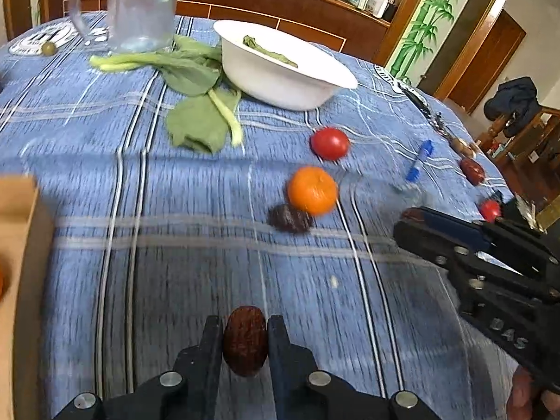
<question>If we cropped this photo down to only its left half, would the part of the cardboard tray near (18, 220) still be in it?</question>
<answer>Yes.</answer>
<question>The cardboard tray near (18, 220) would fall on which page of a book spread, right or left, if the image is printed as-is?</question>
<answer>Left.</answer>
